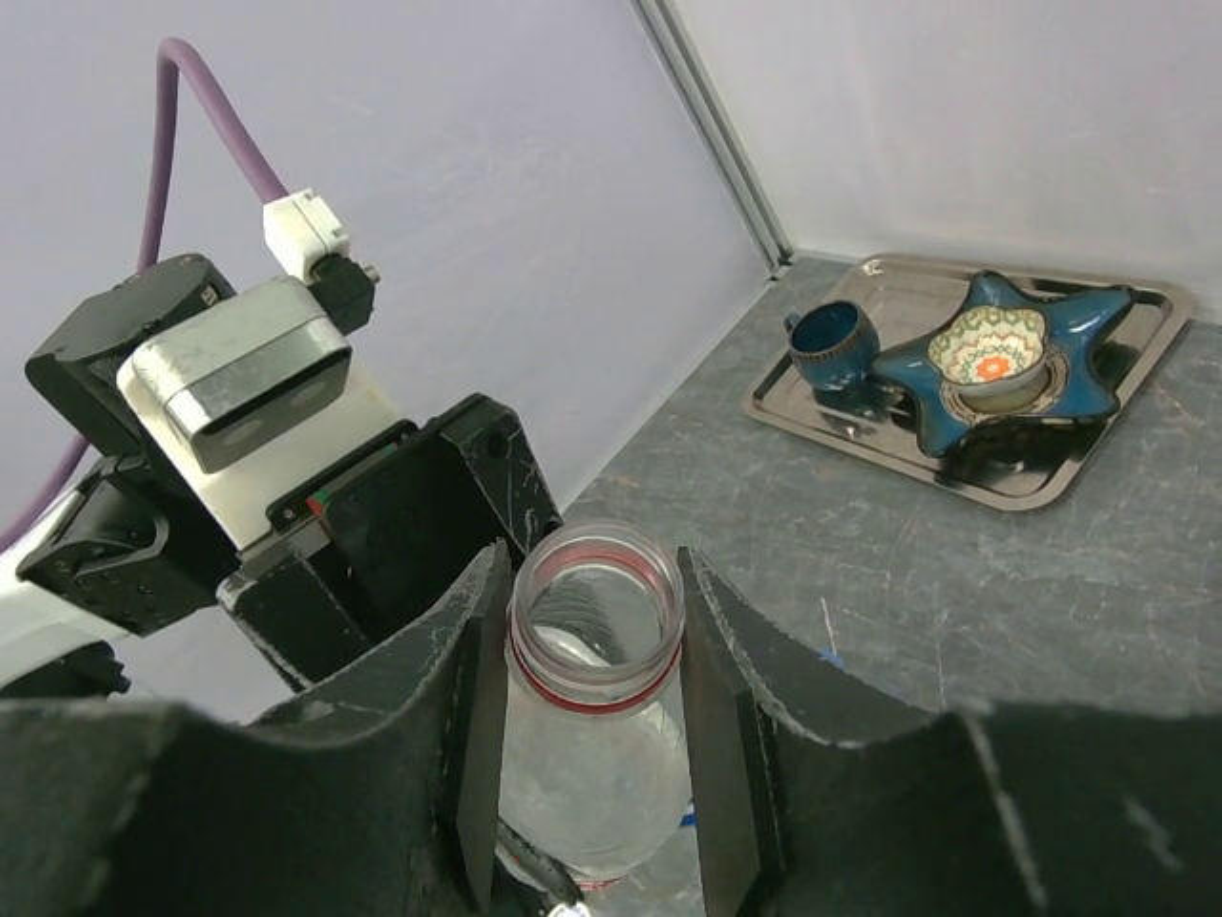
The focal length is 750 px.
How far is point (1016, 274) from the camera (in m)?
0.732
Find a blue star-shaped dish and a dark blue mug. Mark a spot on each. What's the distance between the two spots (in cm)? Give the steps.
Blue star-shaped dish: at (1079, 319), depth ≈ 62.4 cm
Dark blue mug: at (833, 339), depth ≈ 77.7 cm
Gap in the image plane ≈ 16.3 cm
Depth gap = 77.7 - 62.4 = 15.3 cm
Distance = sqrt(gap in the image plane^2 + depth gap^2) = sqrt(16.3^2 + 15.3^2) = 22.4 cm
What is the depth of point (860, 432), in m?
0.725
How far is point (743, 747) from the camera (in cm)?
7.9
